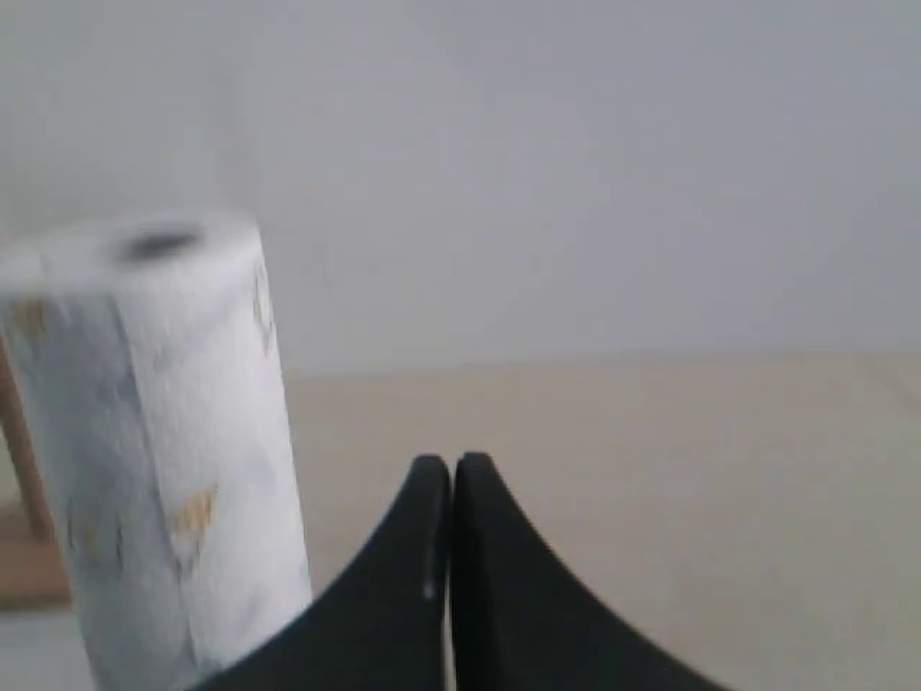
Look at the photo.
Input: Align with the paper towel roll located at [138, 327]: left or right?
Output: Left, as far as I can tell.
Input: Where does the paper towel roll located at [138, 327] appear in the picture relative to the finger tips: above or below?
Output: The paper towel roll located at [138, 327] appears above the finger tips in the picture.
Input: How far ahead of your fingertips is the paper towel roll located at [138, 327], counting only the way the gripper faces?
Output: It's 3.7 inches.
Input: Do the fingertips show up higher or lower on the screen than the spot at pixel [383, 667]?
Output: In the frame, the fingertips appear higher than the spot at pixel [383, 667].
